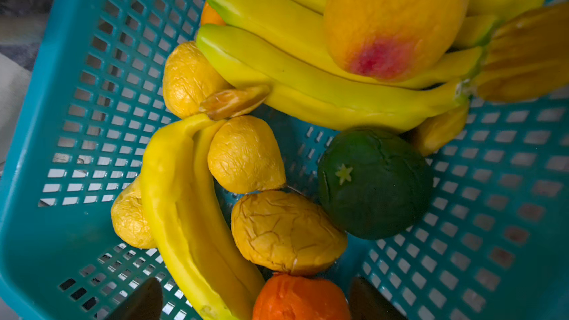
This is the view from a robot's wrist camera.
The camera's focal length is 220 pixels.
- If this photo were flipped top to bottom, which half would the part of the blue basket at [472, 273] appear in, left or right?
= right
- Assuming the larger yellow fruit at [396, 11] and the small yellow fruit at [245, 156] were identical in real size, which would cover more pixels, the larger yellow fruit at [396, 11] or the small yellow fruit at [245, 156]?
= the larger yellow fruit
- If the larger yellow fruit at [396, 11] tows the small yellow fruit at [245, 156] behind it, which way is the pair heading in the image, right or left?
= right
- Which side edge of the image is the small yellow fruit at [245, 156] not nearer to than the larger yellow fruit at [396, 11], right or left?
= right
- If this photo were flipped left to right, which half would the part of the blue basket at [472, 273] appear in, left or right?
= left
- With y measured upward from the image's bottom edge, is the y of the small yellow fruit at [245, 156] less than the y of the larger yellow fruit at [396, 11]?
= yes
